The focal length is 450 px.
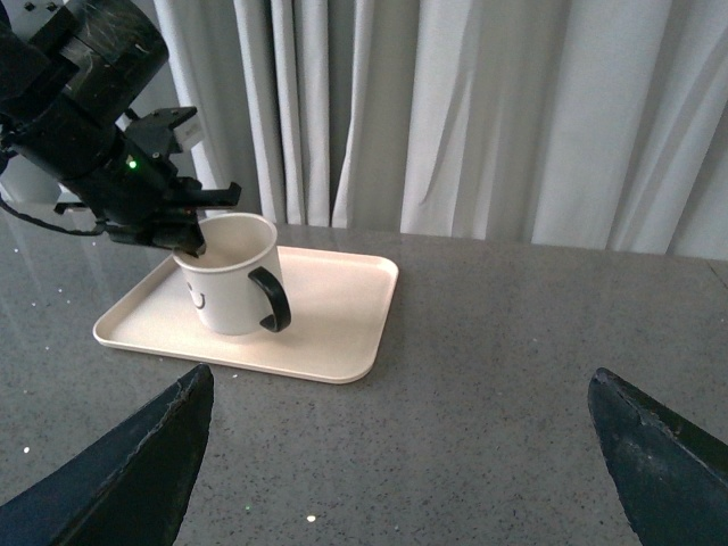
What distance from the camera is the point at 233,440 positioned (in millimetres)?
371

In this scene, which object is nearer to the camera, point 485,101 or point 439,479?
point 439,479

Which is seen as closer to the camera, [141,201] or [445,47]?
[141,201]

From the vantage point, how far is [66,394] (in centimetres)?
41.4

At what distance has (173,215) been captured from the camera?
1.183ft

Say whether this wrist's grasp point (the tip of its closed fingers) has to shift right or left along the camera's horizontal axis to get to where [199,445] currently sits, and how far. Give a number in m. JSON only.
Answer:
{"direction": "left", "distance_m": 0.041}

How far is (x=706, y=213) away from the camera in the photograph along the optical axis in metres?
0.580

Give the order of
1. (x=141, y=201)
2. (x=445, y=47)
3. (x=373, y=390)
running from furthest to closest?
(x=445, y=47) > (x=373, y=390) > (x=141, y=201)

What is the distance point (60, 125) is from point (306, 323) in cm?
29.1

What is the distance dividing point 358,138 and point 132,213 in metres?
0.356

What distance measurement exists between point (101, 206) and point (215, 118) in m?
0.377

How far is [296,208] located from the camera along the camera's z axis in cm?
69.5

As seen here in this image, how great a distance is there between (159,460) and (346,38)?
0.585m

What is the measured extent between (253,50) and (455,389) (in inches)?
18.82

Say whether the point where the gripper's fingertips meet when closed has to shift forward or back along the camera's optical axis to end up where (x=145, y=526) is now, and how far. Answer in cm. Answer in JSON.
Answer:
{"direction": "back", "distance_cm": 2.6}

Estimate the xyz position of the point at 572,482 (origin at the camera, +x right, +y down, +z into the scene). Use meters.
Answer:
(0.157, 0.154, 0.338)

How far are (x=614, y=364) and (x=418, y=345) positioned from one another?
0.194 meters

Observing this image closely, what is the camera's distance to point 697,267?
601 mm

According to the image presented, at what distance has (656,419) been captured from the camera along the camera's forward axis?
8.0 cm

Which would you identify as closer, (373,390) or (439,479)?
(439,479)

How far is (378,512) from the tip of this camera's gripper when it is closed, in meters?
0.262

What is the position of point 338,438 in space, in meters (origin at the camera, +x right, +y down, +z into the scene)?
(-0.021, 0.132, 0.373)

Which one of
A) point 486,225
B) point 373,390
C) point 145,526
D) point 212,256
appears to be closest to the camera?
point 145,526

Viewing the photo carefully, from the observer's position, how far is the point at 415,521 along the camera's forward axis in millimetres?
314

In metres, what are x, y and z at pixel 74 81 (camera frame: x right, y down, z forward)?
(-0.178, -0.121, 0.275)

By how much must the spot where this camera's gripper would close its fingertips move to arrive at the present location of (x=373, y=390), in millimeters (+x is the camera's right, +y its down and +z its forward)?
(1, 81, 317)

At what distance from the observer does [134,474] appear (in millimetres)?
70
